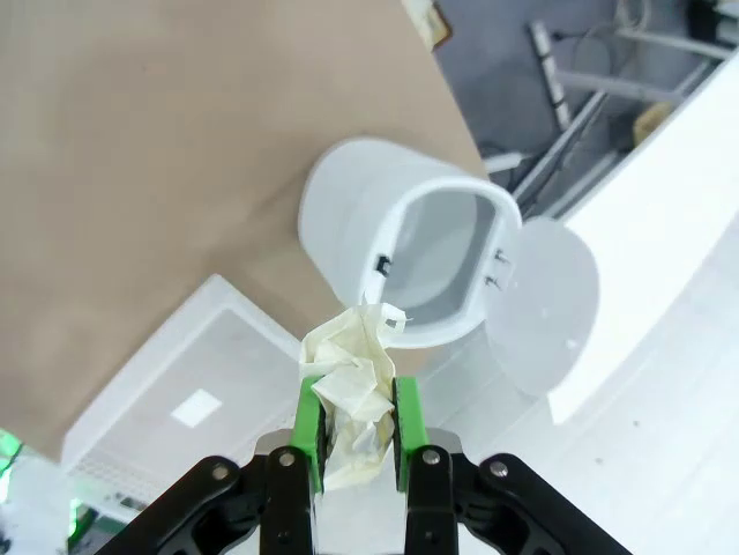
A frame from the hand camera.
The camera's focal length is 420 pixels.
Q: What's the distance to the white round bin at x=348, y=208 from the camera position?
A: 28.5 centimetres.
Q: What's the distance to the point at x=587, y=66 from the camera position?
A: 154.9 centimetres.
Q: What's the distance to the crumpled paper ball at x=348, y=364 from the camera position?
A: 13.5 centimetres.
Q: What's the distance to the point at x=501, y=93 from the camera position?
A: 143.3 centimetres.
Q: What's the distance to the point at x=612, y=349 from the camera position?
A: 88.7 centimetres.
Q: What's the distance to the point at x=68, y=150 from the camera position?
A: 25.0 centimetres.
Q: Estimate how far the white round bin at x=348, y=208 lies from the point at x=587, y=66 in the physical scene.
A: 187.8 centimetres.
